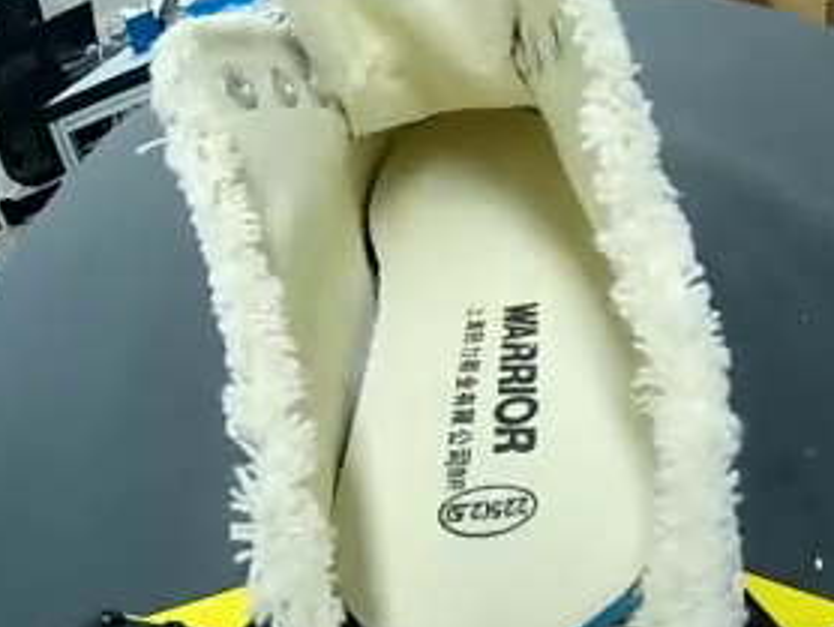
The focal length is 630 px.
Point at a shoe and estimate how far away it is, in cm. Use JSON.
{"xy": [478, 412], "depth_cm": 11.9}
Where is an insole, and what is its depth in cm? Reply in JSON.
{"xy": [493, 496], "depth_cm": 10.5}
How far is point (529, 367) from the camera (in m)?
0.123
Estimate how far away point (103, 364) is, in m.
0.195
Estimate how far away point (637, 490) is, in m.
0.098
